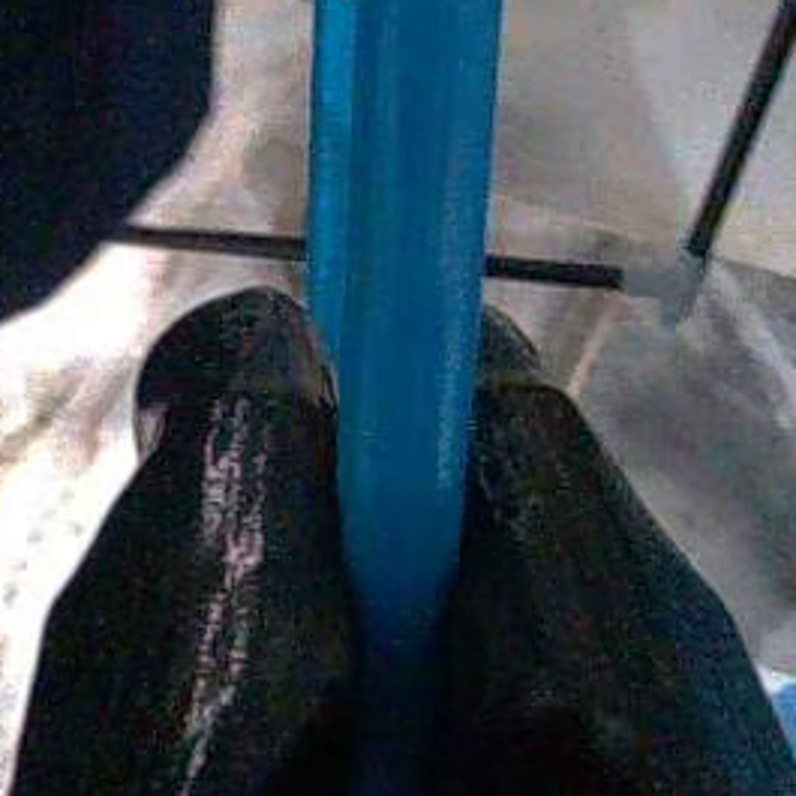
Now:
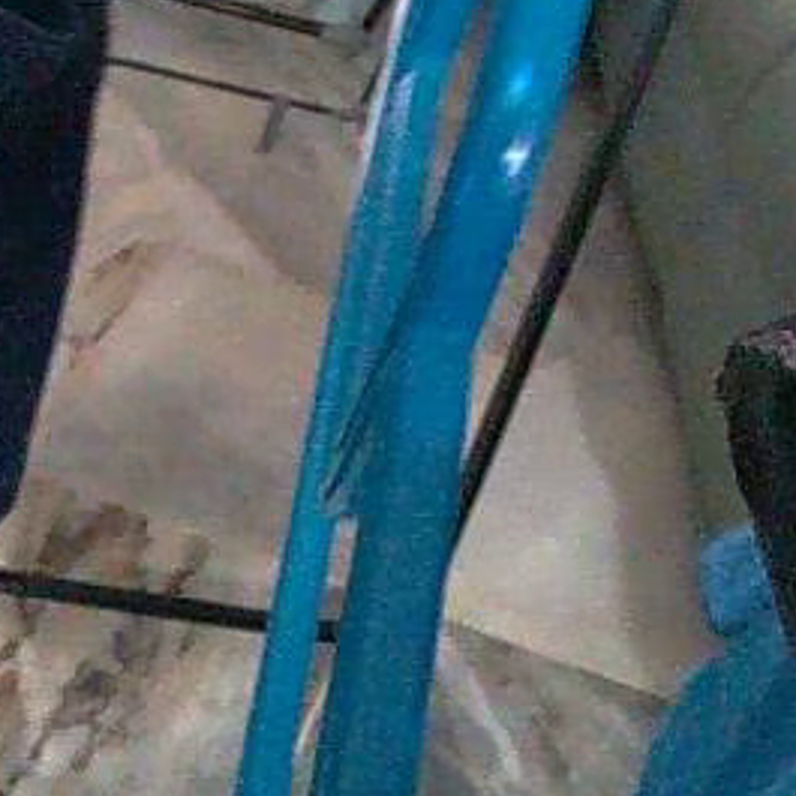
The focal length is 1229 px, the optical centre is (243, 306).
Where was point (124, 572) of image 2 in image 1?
hidden
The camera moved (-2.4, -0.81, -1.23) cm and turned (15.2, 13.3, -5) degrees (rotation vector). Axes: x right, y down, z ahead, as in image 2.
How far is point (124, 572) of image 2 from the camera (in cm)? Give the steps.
In image 1: hidden, so can't triangulate
Estimated depth ≈ 89.0 cm
